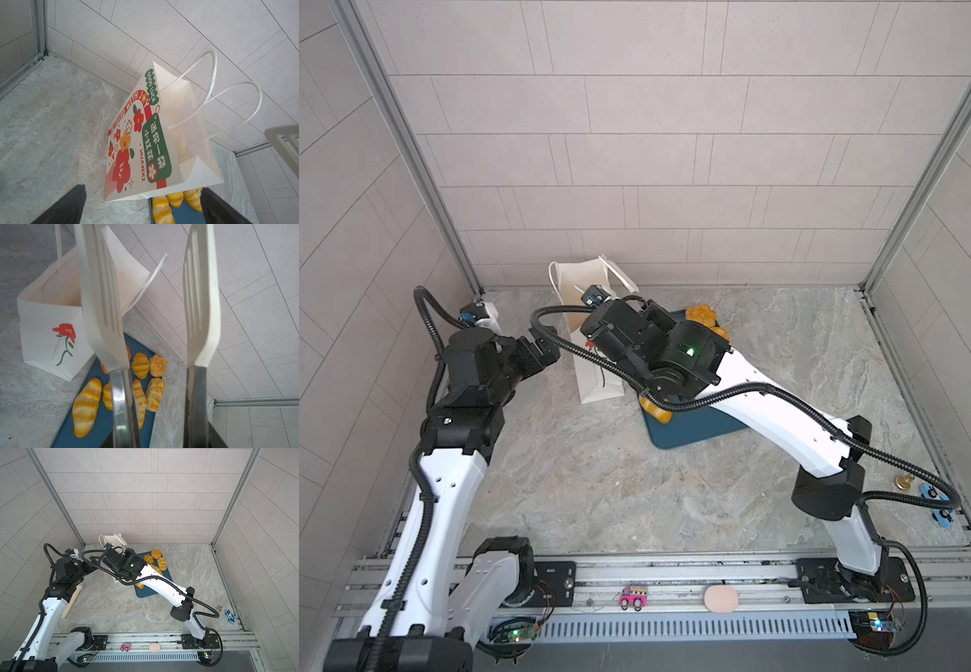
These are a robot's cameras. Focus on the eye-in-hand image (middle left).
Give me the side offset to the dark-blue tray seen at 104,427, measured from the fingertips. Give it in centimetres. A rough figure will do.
Left 16 cm.

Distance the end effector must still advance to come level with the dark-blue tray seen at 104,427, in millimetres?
161 mm.

